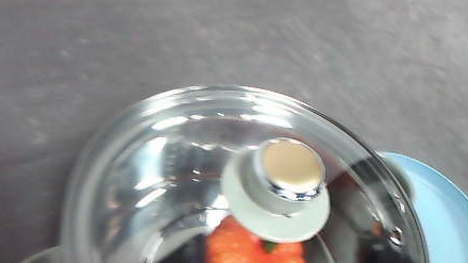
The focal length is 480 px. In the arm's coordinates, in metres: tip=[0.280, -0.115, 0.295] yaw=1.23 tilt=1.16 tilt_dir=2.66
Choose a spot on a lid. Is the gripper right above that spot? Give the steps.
Lid: at (149, 190)
Where the gripper would land: below the picture
Gap right in the picture ≈ -0.046 m
Gap up in the picture ≈ 0.157 m
Picture right, in the arm's axes = (cos(yaw), sin(yaw)) = (cos(1.23), sin(1.23)) = (0.334, 0.942)
Picture up, in the arm's axes = (-sin(yaw), cos(yaw)) = (-0.942, 0.334)
Move = gap right × picture right + gap up × picture up = -0.046 × (0.334, 0.942) + 0.157 × (-0.942, 0.334) = (-0.163, 0.009) m
Goal = tip + move = (0.280, -0.115) + (-0.163, 0.009) = (0.117, -0.106) m
Distance to move = √((-0.163)² + 0.009²) = 0.163 m
Lined up (within 0.02 m)? 0.163 ≥ 0.02, so no
